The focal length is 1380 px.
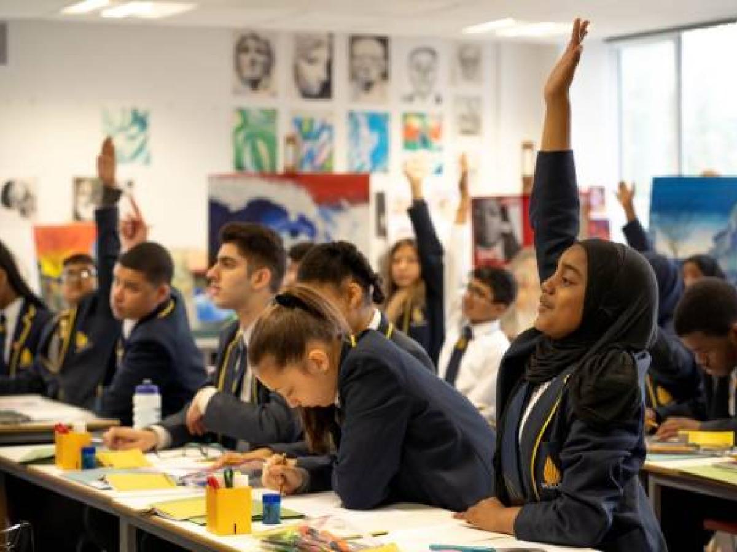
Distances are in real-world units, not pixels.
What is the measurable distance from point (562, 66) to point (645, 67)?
25.0 ft

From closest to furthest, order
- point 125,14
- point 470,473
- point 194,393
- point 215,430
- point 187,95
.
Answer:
point 470,473 → point 215,430 → point 194,393 → point 125,14 → point 187,95

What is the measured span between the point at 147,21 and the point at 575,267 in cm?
661

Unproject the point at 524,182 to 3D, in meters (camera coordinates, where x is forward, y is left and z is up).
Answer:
(8.78, -0.99, 0.60)

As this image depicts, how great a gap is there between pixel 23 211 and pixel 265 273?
472 centimetres

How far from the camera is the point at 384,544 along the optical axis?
3.47 m

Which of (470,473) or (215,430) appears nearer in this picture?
(470,473)

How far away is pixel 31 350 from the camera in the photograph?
7785 millimetres

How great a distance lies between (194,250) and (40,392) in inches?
111

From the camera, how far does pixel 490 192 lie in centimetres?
1155

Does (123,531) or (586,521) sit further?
(123,531)

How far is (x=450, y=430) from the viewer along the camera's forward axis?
12.8 ft

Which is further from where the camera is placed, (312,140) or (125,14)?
(312,140)

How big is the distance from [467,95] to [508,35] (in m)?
1.87

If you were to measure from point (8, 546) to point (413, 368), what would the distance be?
1238 mm

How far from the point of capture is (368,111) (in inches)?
434

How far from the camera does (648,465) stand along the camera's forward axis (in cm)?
505

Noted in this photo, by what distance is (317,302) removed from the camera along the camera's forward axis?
393 centimetres

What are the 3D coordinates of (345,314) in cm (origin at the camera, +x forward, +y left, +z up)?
(454, 8, -13)

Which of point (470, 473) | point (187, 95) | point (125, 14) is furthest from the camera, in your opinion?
point (187, 95)

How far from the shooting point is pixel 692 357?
6.19m

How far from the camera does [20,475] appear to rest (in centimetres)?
511

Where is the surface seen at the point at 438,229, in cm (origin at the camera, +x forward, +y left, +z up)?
(1128, -58, 38)
